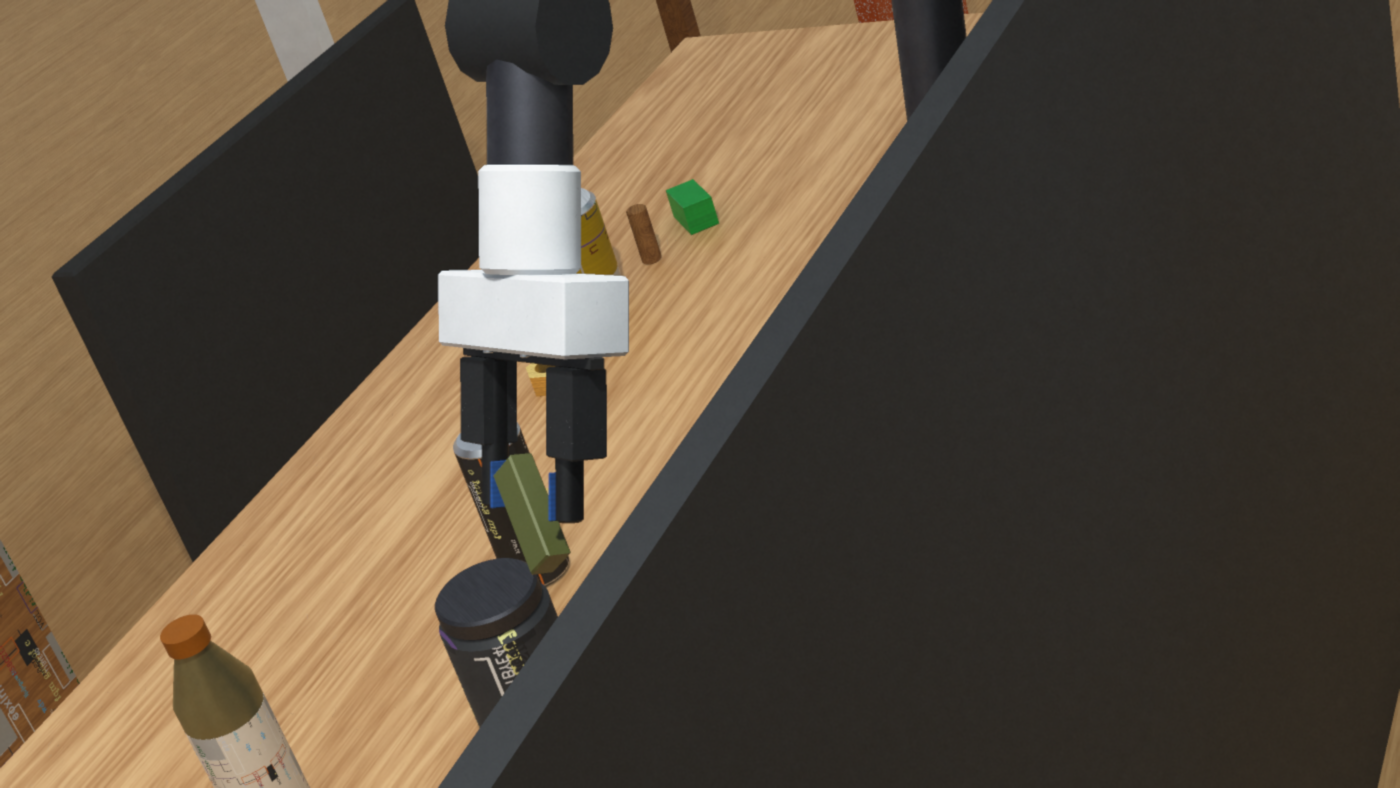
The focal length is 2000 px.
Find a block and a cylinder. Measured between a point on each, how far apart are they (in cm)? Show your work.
Block: at (531, 514), depth ≈ 102.6 cm
Cylinder: at (643, 234), depth ≈ 195.6 cm
Difference across the image ≈ 22.0 cm
Depth difference = 195.6 − 102.6 = 93.0 cm
Straight-line distance = √(difference across the image² + depth difference²) = √(22.0² + 93.0²) = 95.6 cm
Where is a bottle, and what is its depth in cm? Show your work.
Location: (226, 713)
Edge pixels: (185, 732), (263, 693)
Span in the image = √((263 − 185)² + (732 − 693)²) = 87 px
Real span ≈ 5.5 cm
Depth = focal length × real span ÷ span in the image = 2000 × 5.5 ÷ 87 = 126.4 cm
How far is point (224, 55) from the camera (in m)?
5.302
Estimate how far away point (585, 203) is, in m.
1.867
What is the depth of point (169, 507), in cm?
274.2
